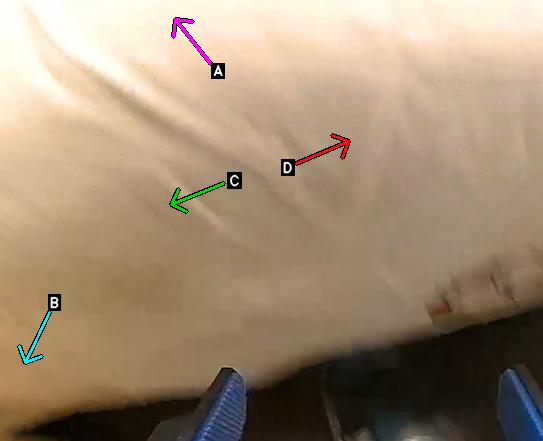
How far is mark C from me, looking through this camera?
0.119 m.
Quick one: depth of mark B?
0.162 m.
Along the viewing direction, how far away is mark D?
0.115 m.
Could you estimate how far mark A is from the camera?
0.097 m.
